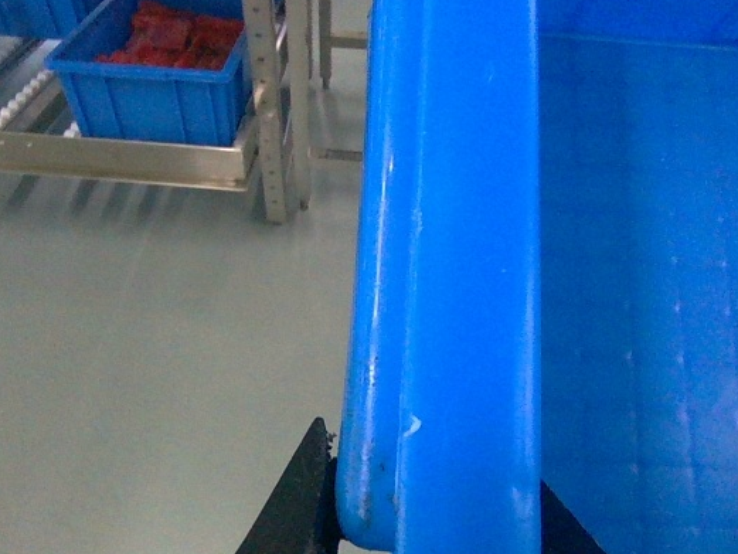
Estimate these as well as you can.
| the spot at (611, 74) depth (from camera) | 11 in |
| larger camera distance the spot at (666, 281) or the spot at (251, 550) | the spot at (666, 281) |
| distant one of the spot at (486, 3), the spot at (677, 43) | the spot at (677, 43) |
| distance camera to the spot at (388, 162) | 3 in |
| range the spot at (677, 43) to the spot at (251, 550) | 12 in |
| real distance the spot at (404, 520) to the spot at (666, 281) | 8 in |
| distance between the spot at (388, 162) and the spot at (611, 74) | 9 in |
